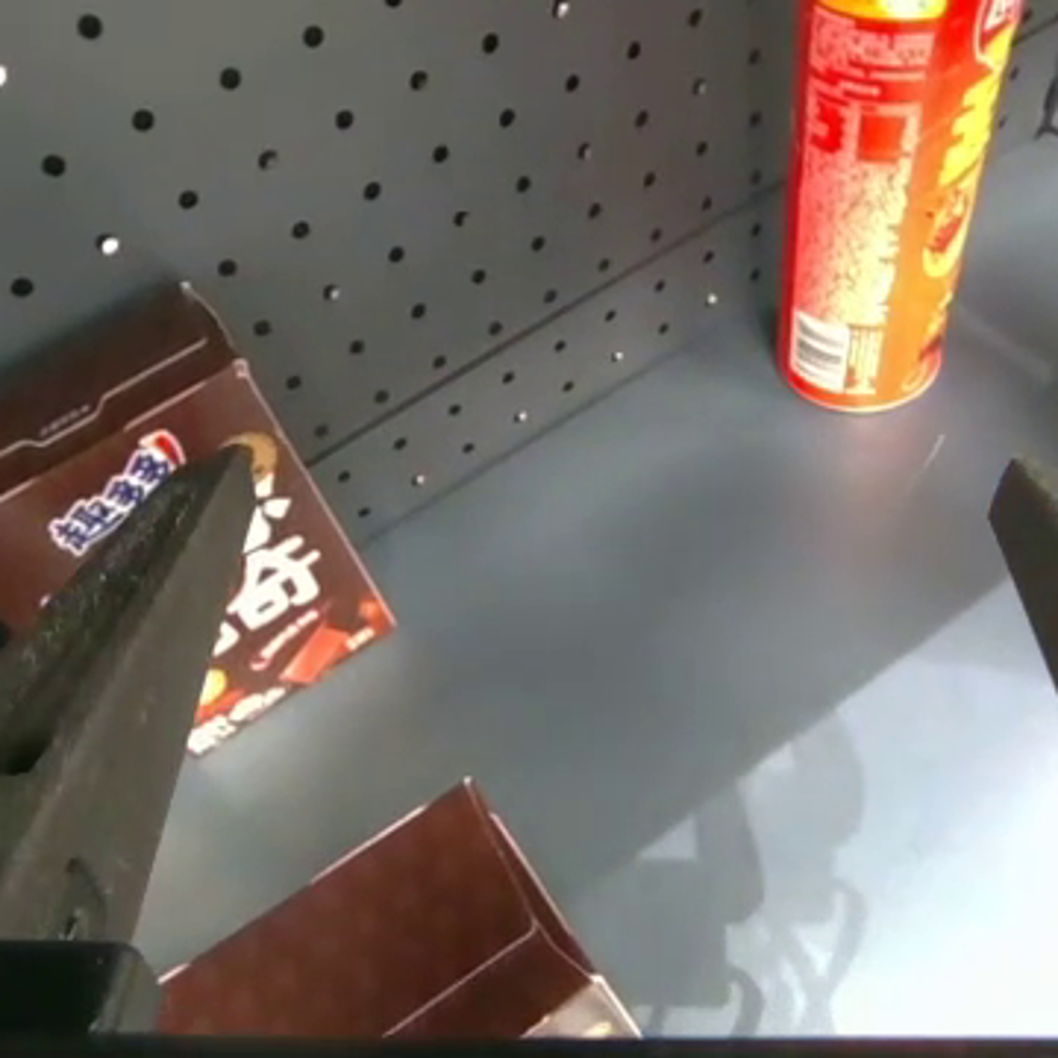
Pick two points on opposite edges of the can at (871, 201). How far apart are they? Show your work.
Actual size ≈ 5.9 cm
Opposite edges: (790, 196), (972, 208)
Size in pixels = √((972 - 790)² + (208 - 196)²) = 182 px
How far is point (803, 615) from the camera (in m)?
0.342
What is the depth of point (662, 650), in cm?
34.2
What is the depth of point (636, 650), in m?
0.344
